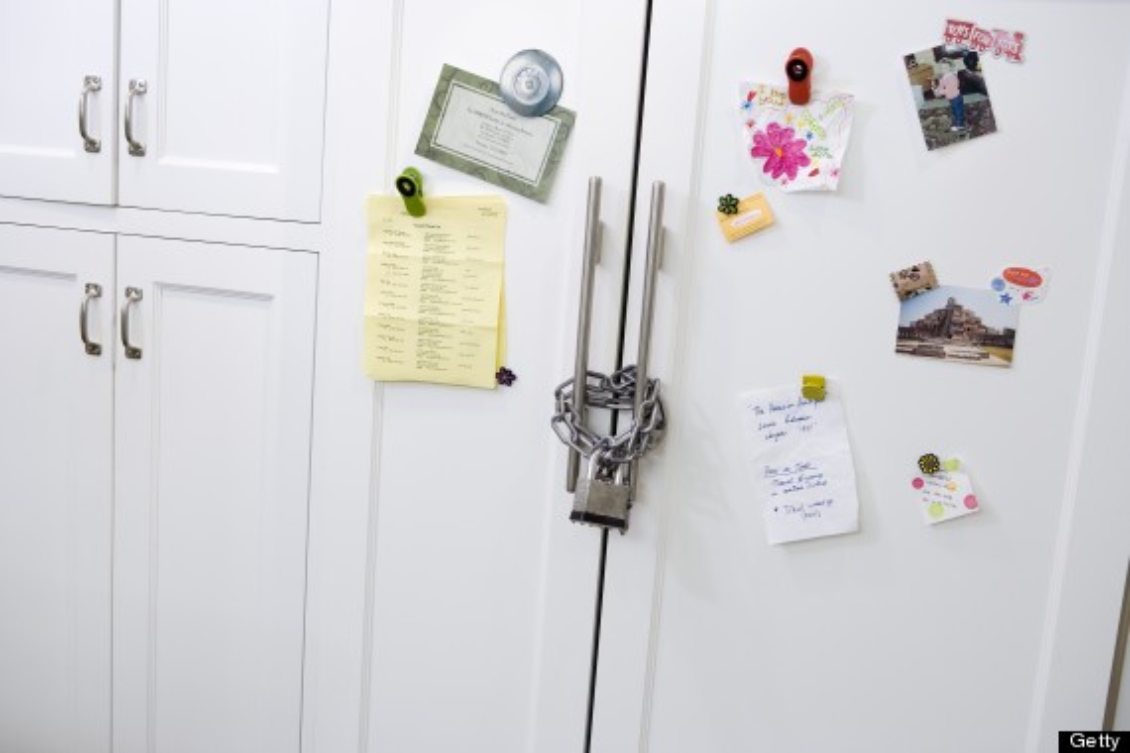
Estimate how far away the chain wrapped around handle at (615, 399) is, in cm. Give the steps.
Endpoints: (551, 417), (665, 417)
Physical span ≈ 15.2 cm
Apparent span = 665 - 551 = 114 px
Focal length ≈ 1080 px
Distance from the camera = focal length · physical span / apparent span = 1080 · 15.2 / 114 = 144.0 cm
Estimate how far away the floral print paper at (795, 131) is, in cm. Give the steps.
Endpoints: (739, 119), (853, 119)
Physical span ≈ 14.2 cm
Apparent span = 853 - 739 = 114 px
Distance from the camera = focal length · physical span / apparent span = 1080 · 14.2 / 114 = 134.5 cm
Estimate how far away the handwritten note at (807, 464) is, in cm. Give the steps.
Endpoints: (788, 387), (813, 539)
Physical span ≈ 20.0 cm
Apparent span = √((813 - 788)² + (539 - 387)²) = 154 px
Distance from the camera = focal length · physical span / apparent span = 1080 · 20.0 / 154 = 140.3 cm
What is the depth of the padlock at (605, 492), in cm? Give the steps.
Endpoints: (598, 453), (582, 523)
Physical span ≈ 9.3 cm
Apparent span = √((598 - 582)² + (523 - 453)²) = 72 px
Distance from the camera = focal length · physical span / apparent span = 1080 · 9.3 / 72 = 139.5 cm
